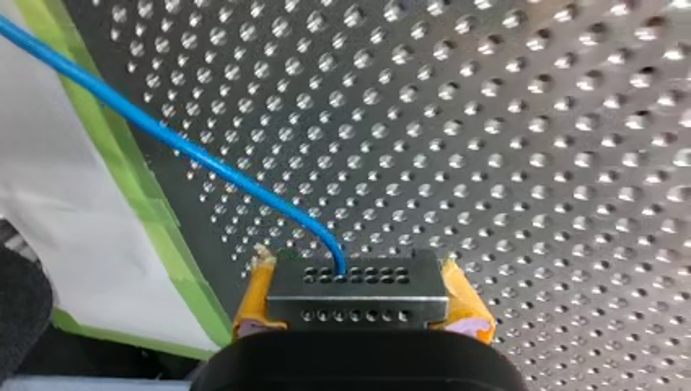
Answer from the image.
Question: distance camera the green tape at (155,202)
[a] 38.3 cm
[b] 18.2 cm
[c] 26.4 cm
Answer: [a]

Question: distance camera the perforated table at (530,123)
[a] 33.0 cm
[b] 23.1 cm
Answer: [b]

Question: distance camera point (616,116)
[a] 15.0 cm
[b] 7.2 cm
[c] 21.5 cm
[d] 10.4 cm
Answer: [c]

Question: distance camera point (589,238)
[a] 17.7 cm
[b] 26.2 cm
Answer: [b]

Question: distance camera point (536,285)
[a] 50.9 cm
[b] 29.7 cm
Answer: [b]

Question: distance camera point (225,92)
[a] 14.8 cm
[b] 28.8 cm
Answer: [b]

